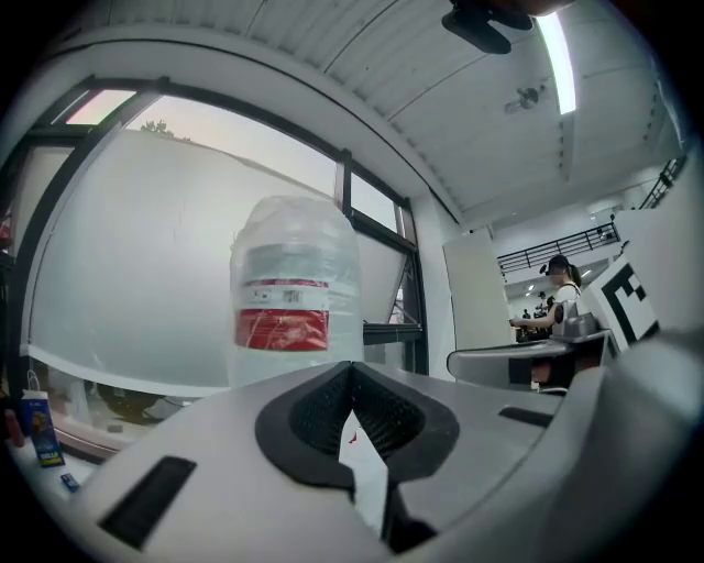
### Range to the bottle at (295, 297)? Use millimetres. A rough figure will do. Say it as you would aloud.
Two hundred twenty-three millimetres

### does pixel (343, 387) exceed 170 millimetres in distance from the camera
Answer yes or no.
No

### Pixel (395, 291) vs pixel (243, 272), which is nearer the lens?
Pixel (243, 272)

